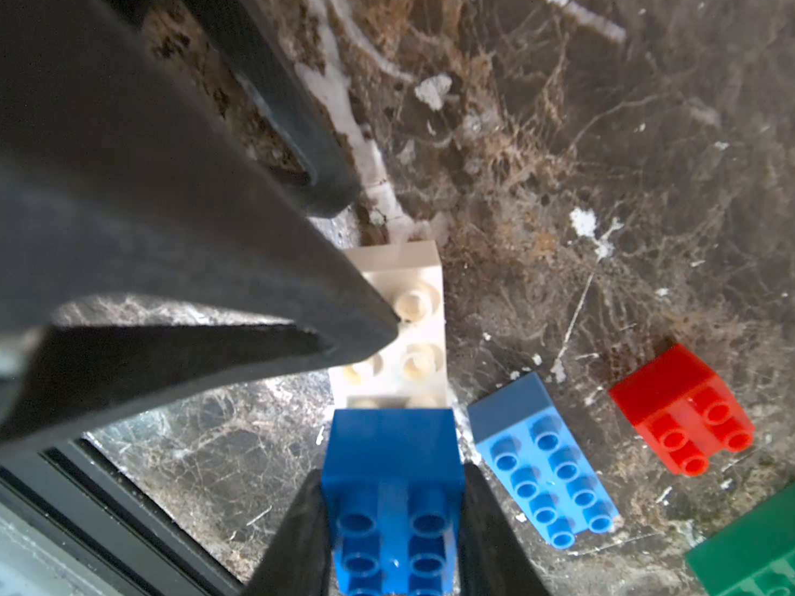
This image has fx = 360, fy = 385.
<question>To increase the gap between the blue brick at pixel (526, 445) and the green brick at pixel (782, 555) by moving only the blue brick at pixel (526, 445), do I sweep it right or left in the image?</question>
<answer>left</answer>
<question>If a zoomed-in crop is centered on the blue brick at pixel (526, 445) and I want it on the green brick at pixel (782, 555) instead, which way do I slide the crop, left or right?</question>
<answer>right</answer>
